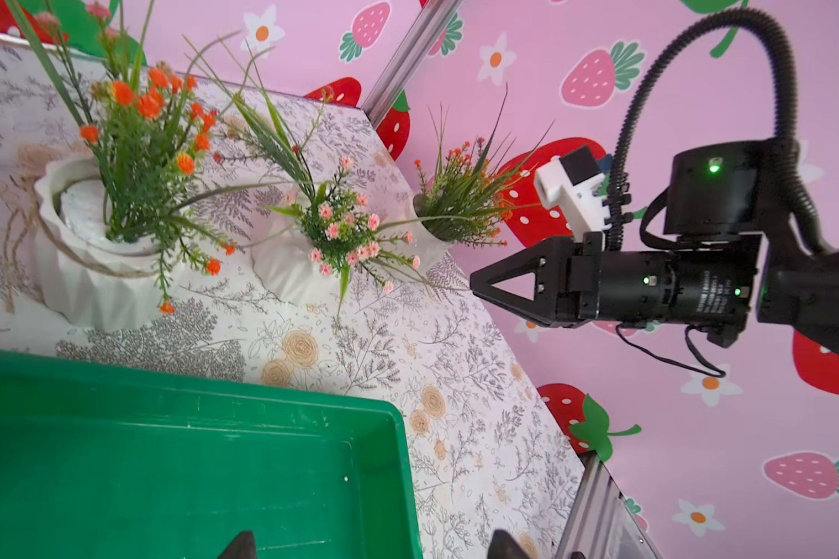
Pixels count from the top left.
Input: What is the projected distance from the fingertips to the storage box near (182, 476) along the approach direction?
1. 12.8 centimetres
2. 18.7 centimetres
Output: 1.
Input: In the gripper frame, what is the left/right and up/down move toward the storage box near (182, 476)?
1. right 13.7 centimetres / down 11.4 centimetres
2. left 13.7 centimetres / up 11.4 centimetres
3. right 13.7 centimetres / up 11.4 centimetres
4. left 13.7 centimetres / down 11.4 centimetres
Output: 4.
